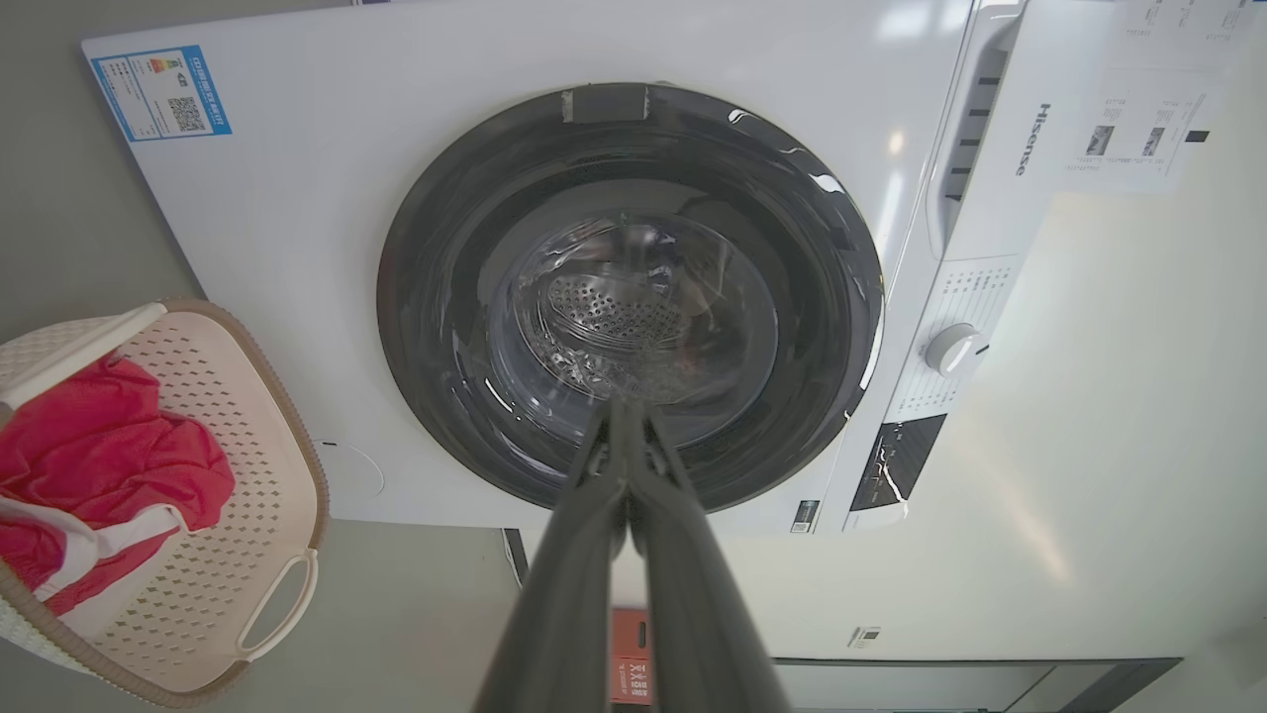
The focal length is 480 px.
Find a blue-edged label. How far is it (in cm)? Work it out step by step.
Pixel: (155, 82)
Endpoints: (155, 51), (166, 137)
Size in the image = √((166 - 155)² + (137 - 51)²) = 87 px
Real size ≈ 7.0 cm
Distance from the camera = focal length · real size / size in the image = 480 · 7.0 / 87 = 38.6 cm
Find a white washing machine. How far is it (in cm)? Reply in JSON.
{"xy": [530, 209], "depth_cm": 41.2}
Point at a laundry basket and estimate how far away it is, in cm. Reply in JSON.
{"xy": [151, 635], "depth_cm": 39.7}
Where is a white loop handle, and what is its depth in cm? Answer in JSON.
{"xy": [248, 655], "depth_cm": 40.6}
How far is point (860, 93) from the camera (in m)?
0.354
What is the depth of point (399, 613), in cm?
89.4
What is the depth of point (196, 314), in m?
0.370
